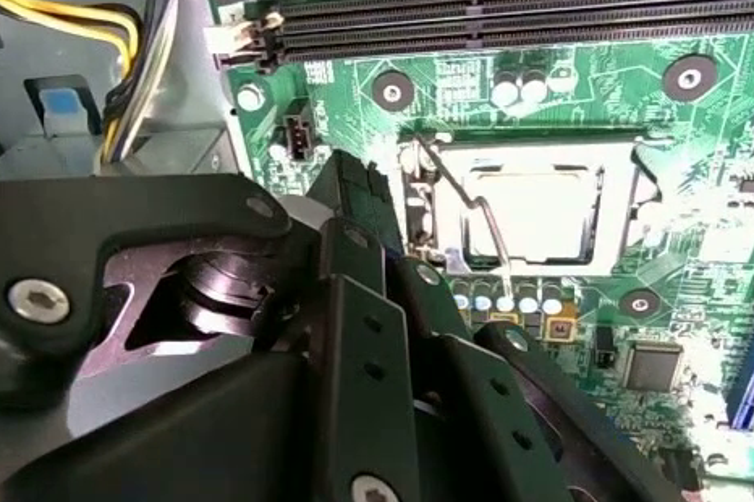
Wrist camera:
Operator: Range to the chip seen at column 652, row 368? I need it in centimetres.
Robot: 22.3
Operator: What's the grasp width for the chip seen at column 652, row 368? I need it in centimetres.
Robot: 1.7
